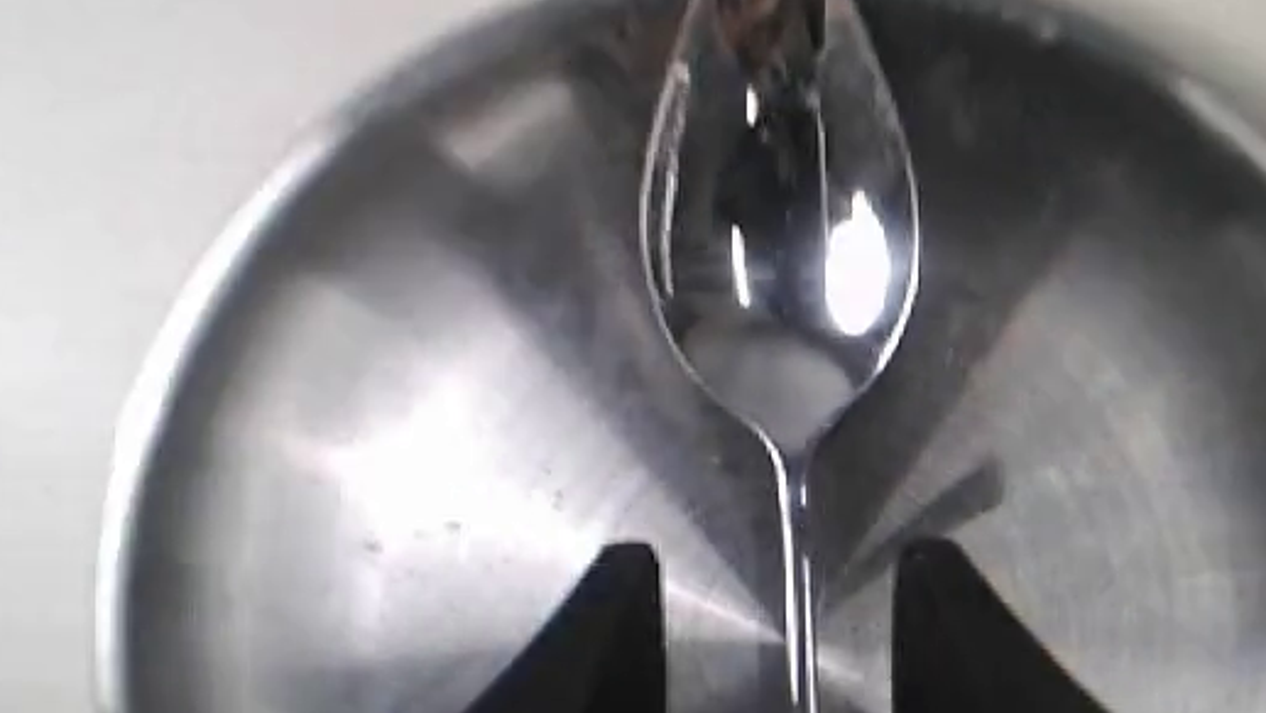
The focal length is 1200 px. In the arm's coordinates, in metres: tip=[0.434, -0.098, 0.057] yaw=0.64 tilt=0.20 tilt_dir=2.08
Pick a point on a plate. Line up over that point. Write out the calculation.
Plate: pixel (1157, 417)
Going straight down, the gripper lands at: (760, 449)
Error right in the image ≈ 0.061 m
Error up in the image ≈ 0.006 m
Image right, in the arm's axes = (cos(yaw), sin(yaw)) = (cos(0.64), sin(0.64)) = (0.802, 0.597)
Image up, in the arm's axes = (-sin(yaw), cos(yaw)) = (-0.597, 0.802)
Move = error right * image right + error up * image up = 0.061 * (0.802, 0.597) + 0.006 * (-0.597, 0.802) = (0.045, 0.041) m
Goal = tip + move = (0.434, -0.098) + (0.045, 0.041) = (0.479, -0.057) m
Length of the move = sqrt(0.045^2 + 0.041^2) = 0.061 m
Lined up before moving (within 0.02 m)? 0.061 >= 0.02, so no
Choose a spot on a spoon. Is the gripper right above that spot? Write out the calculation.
Spoon: pixel (779, 268)
Going straight down, the gripper lands at: (760, 449)
Error right in the image ≈ 0.002 m
Error up in the image ≈ 0.030 m
Image right, in the arm's axes = (cos(yaw), sin(yaw)) = (cos(0.64), sin(0.64)) = (0.802, 0.597)
Image up, in the arm's axes = (-sin(yaw), cos(yaw)) = (-0.597, 0.802)
Move = error right * image right + error up * image up = 0.002 * (0.802, 0.597) + 0.030 * (-0.597, 0.802) = (-0.016, 0.025) m
Goal = tip + move = (0.434, -0.098) + (-0.016, 0.025) = (0.418, -0.073) m
Length of the move = sqrt((-0.016)^2 + 0.025^2) = 0.030 m
Lined up (within 0.02 m)? 0.030 >= 0.02, so no
